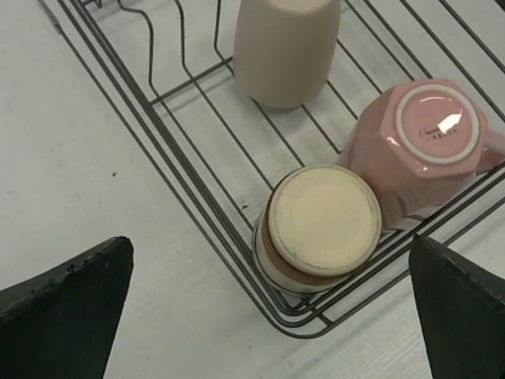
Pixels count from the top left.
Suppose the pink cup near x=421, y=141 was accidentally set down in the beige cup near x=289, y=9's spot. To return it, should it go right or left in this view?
Right

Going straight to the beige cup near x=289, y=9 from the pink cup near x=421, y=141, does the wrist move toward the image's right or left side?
Left

